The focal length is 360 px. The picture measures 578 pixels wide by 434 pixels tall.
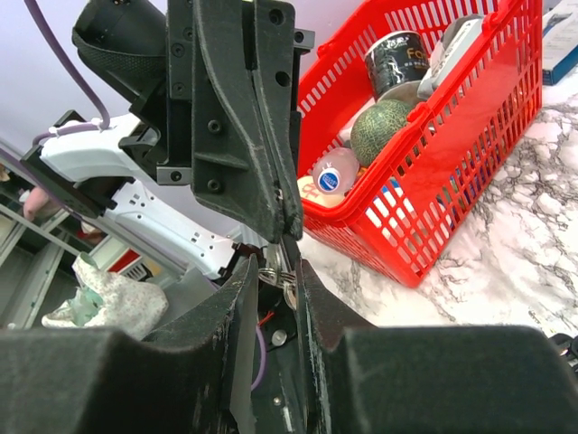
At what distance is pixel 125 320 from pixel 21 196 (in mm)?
2043

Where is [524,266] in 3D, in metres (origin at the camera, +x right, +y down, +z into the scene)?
(0.300, 0.061, 0.452)

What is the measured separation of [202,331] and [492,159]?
56.7 centimetres

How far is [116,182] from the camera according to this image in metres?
0.496

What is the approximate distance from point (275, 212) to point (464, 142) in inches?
16.21

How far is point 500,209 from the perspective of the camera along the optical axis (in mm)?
519

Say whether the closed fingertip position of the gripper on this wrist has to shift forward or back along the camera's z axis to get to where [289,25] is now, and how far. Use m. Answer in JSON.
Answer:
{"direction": "forward", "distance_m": 0.026}

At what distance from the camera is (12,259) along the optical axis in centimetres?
238.4

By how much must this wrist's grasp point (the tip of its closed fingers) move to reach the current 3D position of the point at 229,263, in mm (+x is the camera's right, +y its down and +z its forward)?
(-92, 52, 420)

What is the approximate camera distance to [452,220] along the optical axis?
1.679ft

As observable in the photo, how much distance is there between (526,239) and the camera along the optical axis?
471 mm

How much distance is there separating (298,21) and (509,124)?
41.4cm

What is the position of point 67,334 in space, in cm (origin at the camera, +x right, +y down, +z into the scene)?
(-2.2, 1.1, 3.4)

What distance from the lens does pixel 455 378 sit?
0.031 m

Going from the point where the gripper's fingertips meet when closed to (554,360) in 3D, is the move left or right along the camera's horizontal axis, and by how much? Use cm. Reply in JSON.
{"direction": "right", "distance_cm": 3.0}

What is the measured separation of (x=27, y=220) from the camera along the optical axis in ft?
7.282

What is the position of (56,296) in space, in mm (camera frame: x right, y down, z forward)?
(-1494, 490, 2230)

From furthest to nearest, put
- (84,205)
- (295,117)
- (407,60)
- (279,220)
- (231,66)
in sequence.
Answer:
(407,60)
(84,205)
(295,117)
(231,66)
(279,220)

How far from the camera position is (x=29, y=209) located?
7.005ft

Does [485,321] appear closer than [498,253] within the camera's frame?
Yes

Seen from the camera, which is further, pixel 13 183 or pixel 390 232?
pixel 13 183

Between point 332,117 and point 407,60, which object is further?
point 332,117

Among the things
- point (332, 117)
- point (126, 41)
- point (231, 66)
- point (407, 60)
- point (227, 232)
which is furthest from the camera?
point (227, 232)

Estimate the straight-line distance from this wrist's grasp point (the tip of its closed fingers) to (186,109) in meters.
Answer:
0.106

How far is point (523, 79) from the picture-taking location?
0.499 metres

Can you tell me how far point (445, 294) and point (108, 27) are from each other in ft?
1.582

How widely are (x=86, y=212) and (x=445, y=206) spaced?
0.495 m
